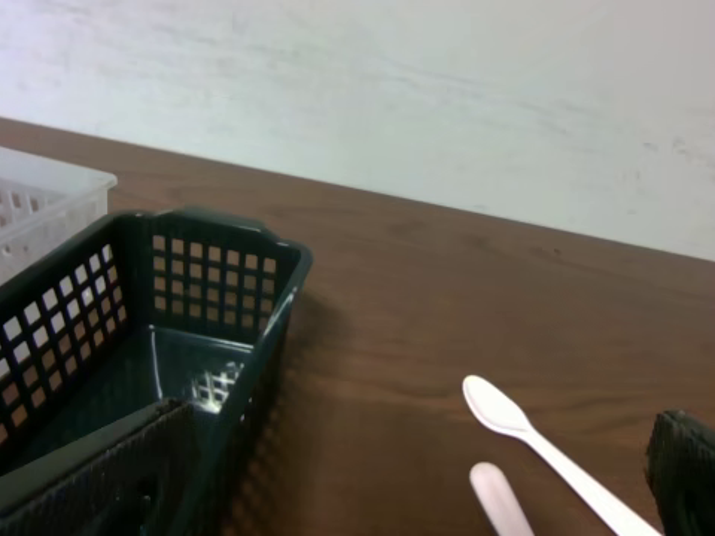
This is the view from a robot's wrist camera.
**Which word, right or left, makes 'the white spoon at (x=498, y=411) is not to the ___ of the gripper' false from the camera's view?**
right

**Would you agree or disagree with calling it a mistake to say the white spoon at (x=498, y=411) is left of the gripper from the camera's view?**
agree

